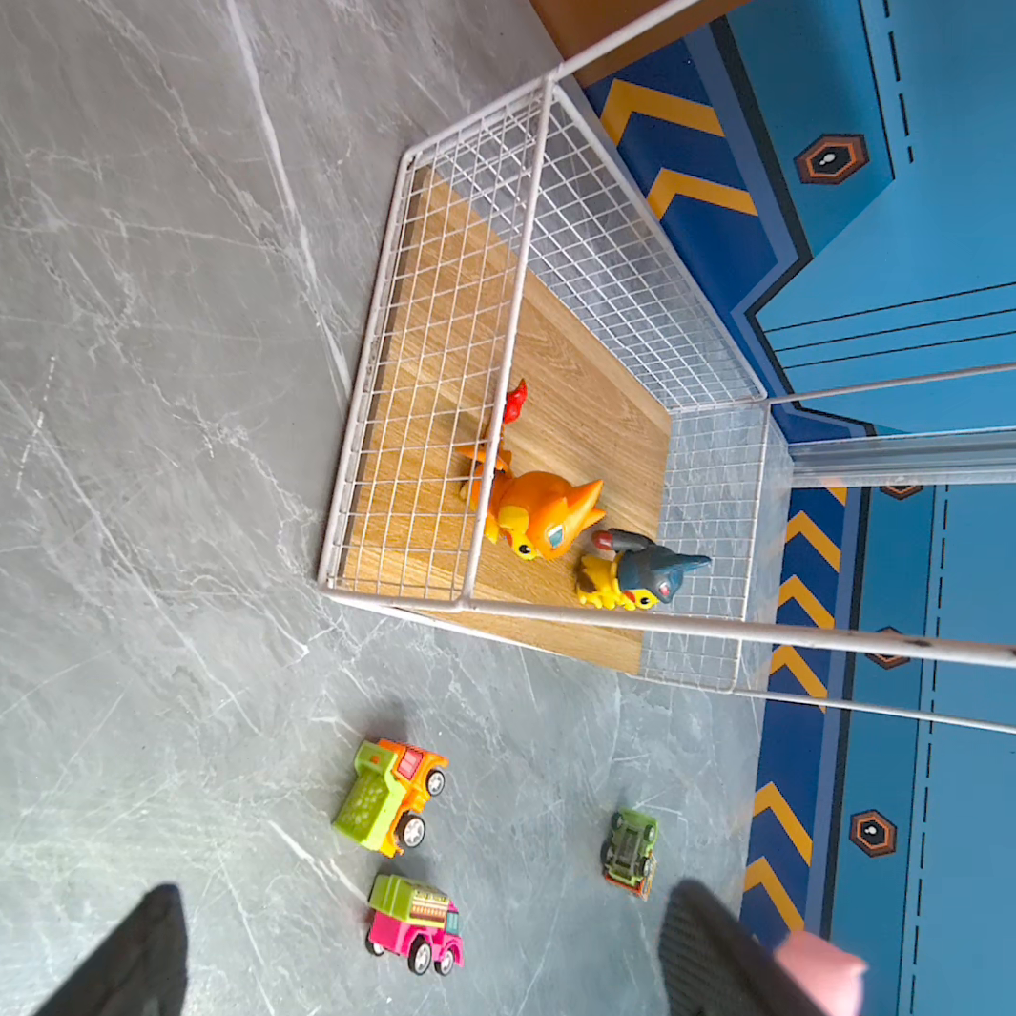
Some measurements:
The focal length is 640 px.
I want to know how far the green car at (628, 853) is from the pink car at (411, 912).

23.8 cm

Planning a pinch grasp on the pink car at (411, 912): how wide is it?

4.2 cm

